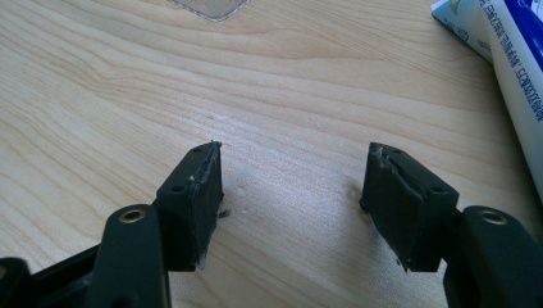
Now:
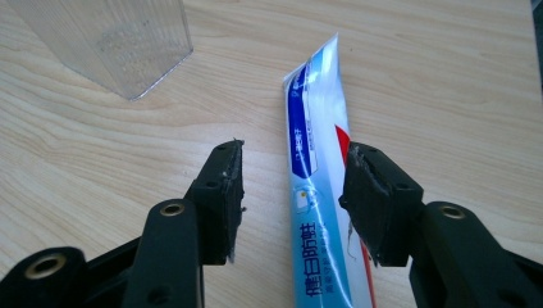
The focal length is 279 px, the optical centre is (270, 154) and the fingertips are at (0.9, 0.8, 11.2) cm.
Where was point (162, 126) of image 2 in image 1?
[267, 57]
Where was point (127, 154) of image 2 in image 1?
[217, 92]
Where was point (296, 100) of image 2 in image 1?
[525, 12]
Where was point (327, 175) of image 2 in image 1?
out of view
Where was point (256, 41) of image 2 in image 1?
out of view
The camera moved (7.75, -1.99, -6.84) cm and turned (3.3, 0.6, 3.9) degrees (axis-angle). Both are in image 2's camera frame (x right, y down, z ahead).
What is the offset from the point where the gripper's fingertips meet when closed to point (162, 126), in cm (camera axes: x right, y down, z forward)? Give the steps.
Match in image 1: (267, 57)
Lens distortion: small
Corrected for the turn = (267, 57) rotated by (-3.3, -0.6, -3.9) degrees = (258, 75)
Parallax in x = 258 - 162 = 96 px
Pixels from centre = 258 - 270 = -12 px
Depth = (focal length * move right - pixels from centre * move ahead) / parallax = (279 * 7.75 - (-12) * (-6.84)) / 96 = (2162.25 - 82.08) / 96 = 2080.17 / 96 = 21.7 cm
Right of the camera = (x - centre x) * depth / focal length = (162 - 270) * 21.7 / 279 = -8.4 cm
Down from the camera = (y - centre y) * depth / focal length = (126 - 154) * 21.7 / 279 = -2.2 cm
Offset = (right, down, depth) - fingertips = (-8.4, -2.2, 21.7) - (0.9, 0.8, 11.2) = (-9.3, -3.0, 10.5) cm
Between the fingers? no
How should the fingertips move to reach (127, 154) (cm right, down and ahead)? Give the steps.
Match in image 1: (217, 92)
Lens distortion: small
Corrected for the turn = (217, 92) rotated by (-3.3, -0.6, -3.9) degrees = (211, 112)
Parallax in x = 211 - 127 = 84 px
Pixels from centre = 211 - 270 = -59 px
Depth = (focal length * move right - pixels from centre * move ahead) / parallax = (279 * 7.75 - (-59) * (-6.84)) / 84 = (2162.25 - 403.56) / 84 = 1758.69 / 84 = 20.9 cm
Right of the camera = (x - centre x) * depth / focal length = (127 - 270) * 20.9 / 279 = -10.7 cm
Down from the camera = (y - centre y) * depth / focal length = (154 - 154) * 20.9 / 279 = 0.0 cm
Offset = (right, down, depth) - fingertips = (-10.7, 0.0, 20.9) - (0.9, 0.8, 11.2) = (-11.6, -0.8, 9.7) cm
Between the fingers? no
